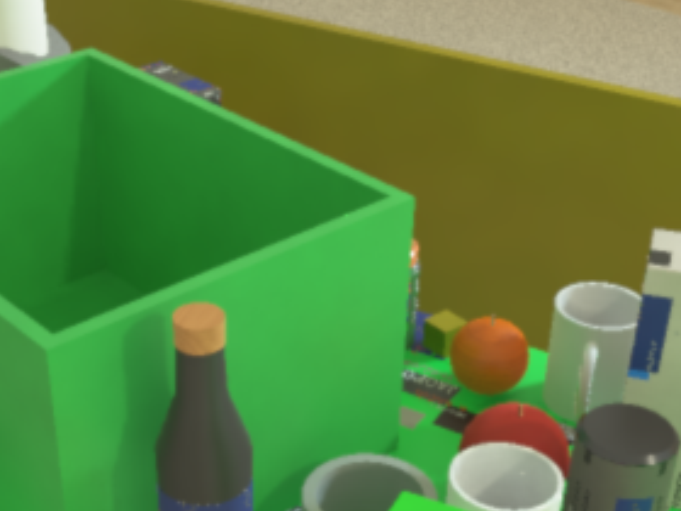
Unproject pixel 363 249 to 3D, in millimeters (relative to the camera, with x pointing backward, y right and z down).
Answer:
(-873, 16, -4)

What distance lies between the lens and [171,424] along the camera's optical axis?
74.5cm

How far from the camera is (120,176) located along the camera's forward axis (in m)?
1.155

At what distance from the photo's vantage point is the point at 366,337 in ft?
2.992

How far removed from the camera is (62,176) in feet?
3.790

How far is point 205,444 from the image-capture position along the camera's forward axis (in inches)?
29.07

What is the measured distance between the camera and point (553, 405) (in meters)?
1.045

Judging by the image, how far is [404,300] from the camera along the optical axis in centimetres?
92.8

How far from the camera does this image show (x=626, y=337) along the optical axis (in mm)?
997

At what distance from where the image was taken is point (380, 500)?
0.919 m
